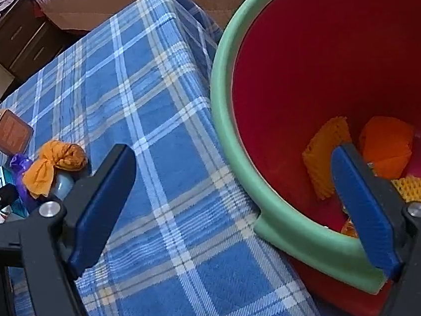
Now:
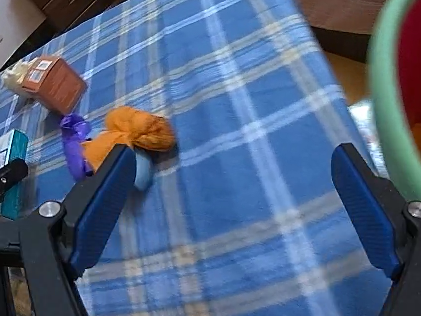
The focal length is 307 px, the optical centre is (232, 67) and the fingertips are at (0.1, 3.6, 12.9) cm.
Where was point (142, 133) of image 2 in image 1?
[60, 158]
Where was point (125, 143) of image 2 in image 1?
[50, 166]
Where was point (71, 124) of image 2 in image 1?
[18, 161]
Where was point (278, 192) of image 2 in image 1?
[157, 193]
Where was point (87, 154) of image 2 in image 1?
[25, 181]
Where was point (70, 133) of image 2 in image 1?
[18, 169]
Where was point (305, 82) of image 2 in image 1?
[179, 99]
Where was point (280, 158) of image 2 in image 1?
[157, 165]
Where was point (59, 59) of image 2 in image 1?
[7, 110]
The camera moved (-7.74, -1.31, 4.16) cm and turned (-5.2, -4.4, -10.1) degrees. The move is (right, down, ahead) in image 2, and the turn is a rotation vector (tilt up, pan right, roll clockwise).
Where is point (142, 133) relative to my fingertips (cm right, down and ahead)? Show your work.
Same point in image 1: (60, 158)
Lens distortion: too large to triangulate
Depth by eye ≈ 19.9 cm
Right of the camera ≈ -6.1 cm
Down from the camera ≈ 4.5 cm
Offset = (right, down, depth) - fingertips = (-6.1, 4.5, 19.9) - (0.1, 3.6, 12.9) = (-6.2, 0.9, 7.0) cm
Between the fingers? no
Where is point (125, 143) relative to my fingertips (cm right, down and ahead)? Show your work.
Same point in image 1: (50, 166)
Lens distortion: too large to triangulate
Depth by eye ≈ 19.5 cm
Right of the camera ≈ -7.2 cm
Down from the camera ≈ 5.1 cm
Offset = (right, down, depth) - fingertips = (-7.2, 5.1, 19.5) - (0.1, 3.6, 12.9) = (-7.3, 1.5, 6.6) cm
Between the fingers? no
